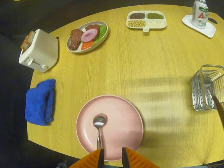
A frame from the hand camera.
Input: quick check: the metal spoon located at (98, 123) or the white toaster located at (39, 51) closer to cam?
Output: The metal spoon
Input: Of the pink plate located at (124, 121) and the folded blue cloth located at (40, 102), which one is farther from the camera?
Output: The folded blue cloth
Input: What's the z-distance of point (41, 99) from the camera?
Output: Around 35.9 cm
